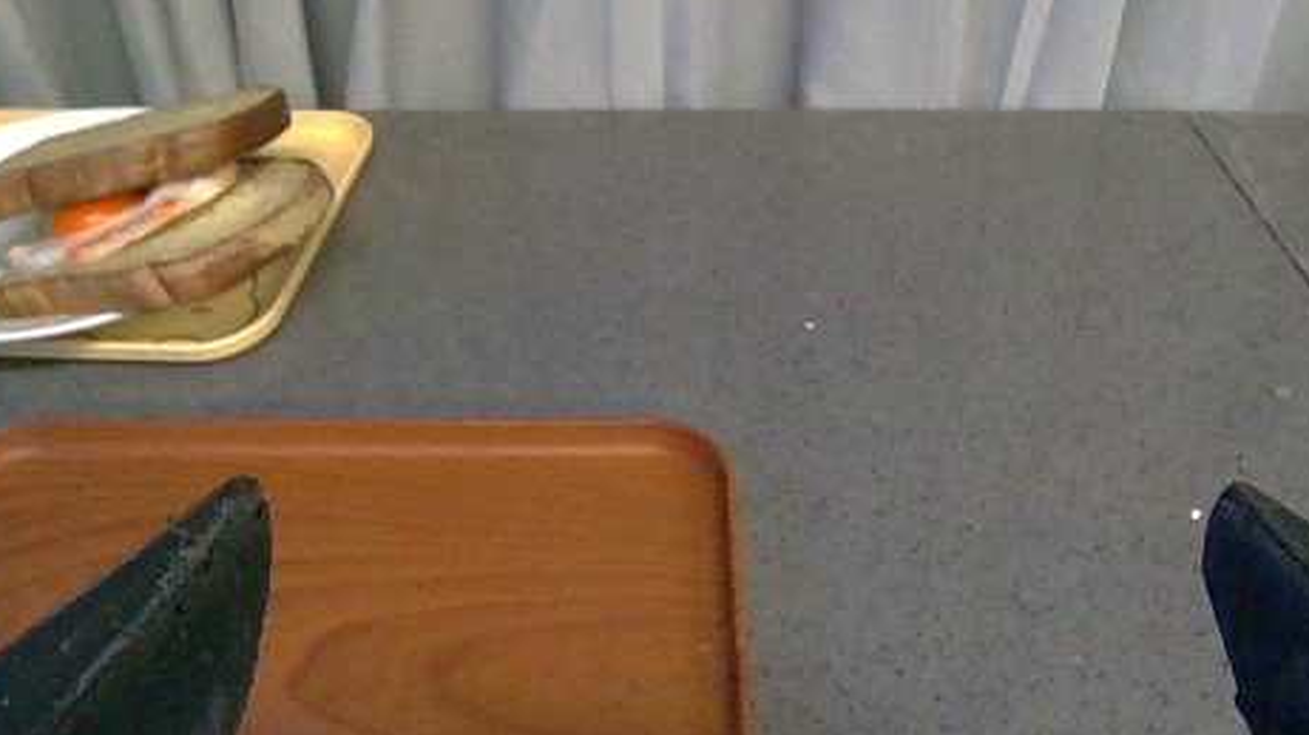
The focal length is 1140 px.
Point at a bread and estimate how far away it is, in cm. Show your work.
Position in the image: (262, 217)
Edges: (47, 314), (326, 181)
Apparent size = √((326 − 47)² + (314 − 181)²) = 309 px
True size ≈ 13.3 cm
Distance from the camera = focal length × true size / apparent size = 1140 × 13.3 / 309 = 49.1 cm
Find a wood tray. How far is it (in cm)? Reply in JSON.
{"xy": [495, 730], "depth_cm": 34.6}
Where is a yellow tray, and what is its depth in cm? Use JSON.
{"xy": [237, 319], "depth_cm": 52.2}
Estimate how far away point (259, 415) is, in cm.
47.4
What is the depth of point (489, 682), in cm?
36.0
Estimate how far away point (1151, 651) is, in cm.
37.1
